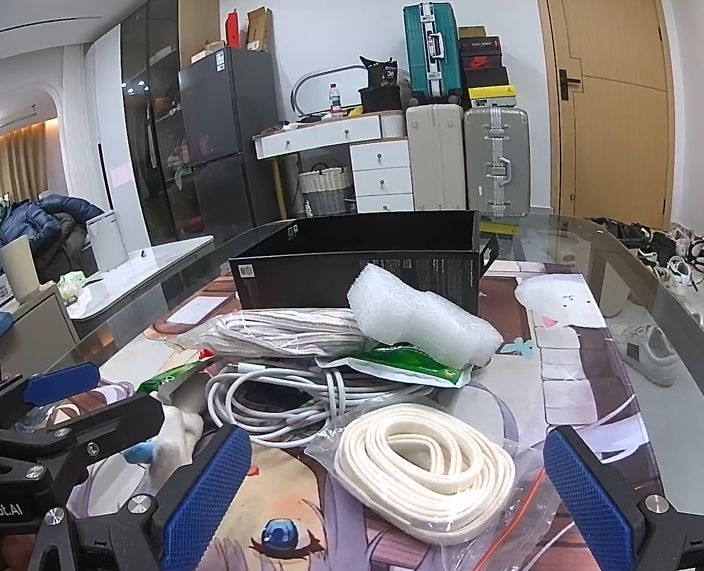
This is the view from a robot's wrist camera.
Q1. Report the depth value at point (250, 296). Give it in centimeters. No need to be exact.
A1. 27 cm.

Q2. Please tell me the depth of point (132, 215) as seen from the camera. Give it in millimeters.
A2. 2904 mm.

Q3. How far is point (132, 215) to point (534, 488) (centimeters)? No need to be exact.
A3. 363 cm.

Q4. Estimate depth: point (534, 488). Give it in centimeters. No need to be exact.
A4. 12 cm.

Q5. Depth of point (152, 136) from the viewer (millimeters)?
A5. 2478 mm.

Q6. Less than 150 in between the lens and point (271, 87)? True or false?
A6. True.

